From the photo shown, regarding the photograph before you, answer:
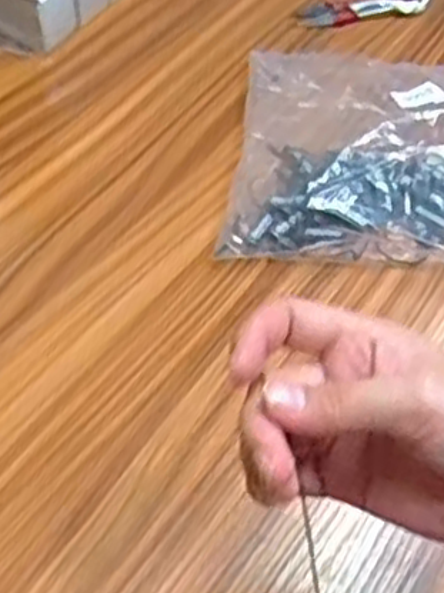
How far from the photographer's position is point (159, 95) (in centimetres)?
64.8

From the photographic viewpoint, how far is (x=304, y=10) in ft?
2.342

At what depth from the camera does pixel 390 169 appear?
54.5 cm

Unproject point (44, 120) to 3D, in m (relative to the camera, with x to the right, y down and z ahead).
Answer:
(-0.119, -0.120, 0.617)

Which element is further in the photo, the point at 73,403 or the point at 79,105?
the point at 79,105

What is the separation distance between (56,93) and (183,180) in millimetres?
117

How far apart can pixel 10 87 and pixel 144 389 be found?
0.257 meters

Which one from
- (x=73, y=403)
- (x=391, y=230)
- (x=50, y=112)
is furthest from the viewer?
(x=50, y=112)

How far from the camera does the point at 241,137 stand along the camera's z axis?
0.608 meters

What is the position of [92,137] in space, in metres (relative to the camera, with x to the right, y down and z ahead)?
(-0.087, -0.108, 0.613)

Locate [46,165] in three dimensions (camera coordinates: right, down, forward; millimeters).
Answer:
(-114, -87, 597)

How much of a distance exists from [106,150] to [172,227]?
0.086 metres

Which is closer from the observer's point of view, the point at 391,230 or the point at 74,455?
the point at 74,455

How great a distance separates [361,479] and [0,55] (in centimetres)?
45.0

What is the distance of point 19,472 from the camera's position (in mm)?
463

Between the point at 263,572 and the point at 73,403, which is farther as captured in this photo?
the point at 73,403

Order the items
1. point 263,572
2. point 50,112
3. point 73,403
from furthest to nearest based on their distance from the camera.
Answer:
point 50,112, point 73,403, point 263,572

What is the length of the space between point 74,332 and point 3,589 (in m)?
0.146

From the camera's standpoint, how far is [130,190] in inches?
23.23

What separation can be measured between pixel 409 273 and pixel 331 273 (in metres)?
0.048

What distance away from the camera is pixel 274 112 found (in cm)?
62.7

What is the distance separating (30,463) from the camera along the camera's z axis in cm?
46.7

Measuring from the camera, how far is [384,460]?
333mm
